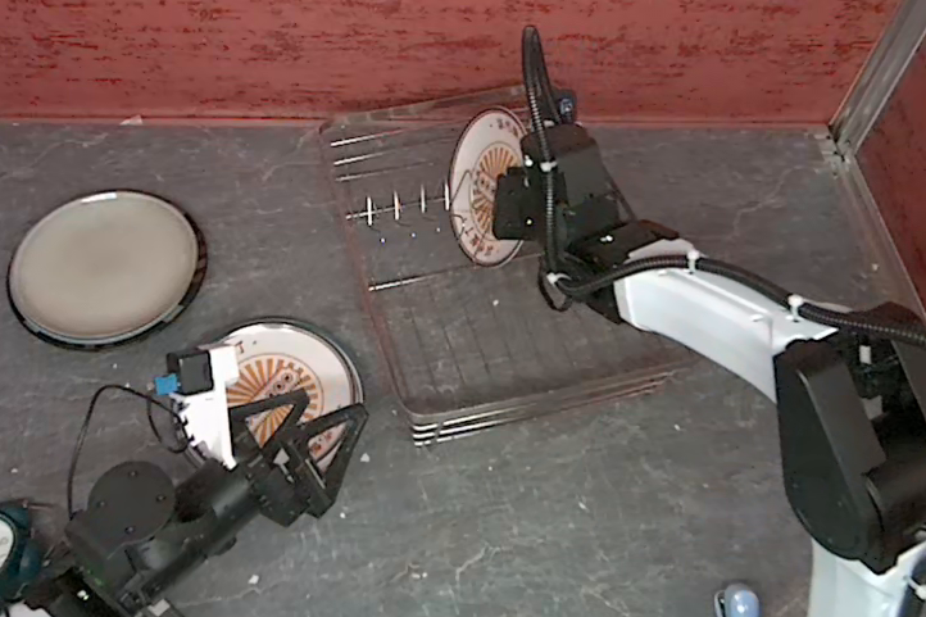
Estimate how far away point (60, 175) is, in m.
1.201
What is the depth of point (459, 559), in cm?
87.7
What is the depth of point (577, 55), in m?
1.195
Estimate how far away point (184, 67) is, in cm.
120.7
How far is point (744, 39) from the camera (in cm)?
118.1
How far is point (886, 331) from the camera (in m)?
0.564
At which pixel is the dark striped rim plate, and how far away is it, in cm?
(98, 270), 105.5 cm
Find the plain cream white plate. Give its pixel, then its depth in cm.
(100, 268), 105.7 cm
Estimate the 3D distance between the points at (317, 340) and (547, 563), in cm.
31.8
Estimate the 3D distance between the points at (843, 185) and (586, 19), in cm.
41.8
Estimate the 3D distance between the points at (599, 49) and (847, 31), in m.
0.312
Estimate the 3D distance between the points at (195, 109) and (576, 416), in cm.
65.2
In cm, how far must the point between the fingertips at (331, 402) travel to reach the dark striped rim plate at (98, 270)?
40.6
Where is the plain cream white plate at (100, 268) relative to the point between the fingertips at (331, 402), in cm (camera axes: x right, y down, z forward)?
-27.3, -9.4, 28.5
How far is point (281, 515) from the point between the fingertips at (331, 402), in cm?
11.1
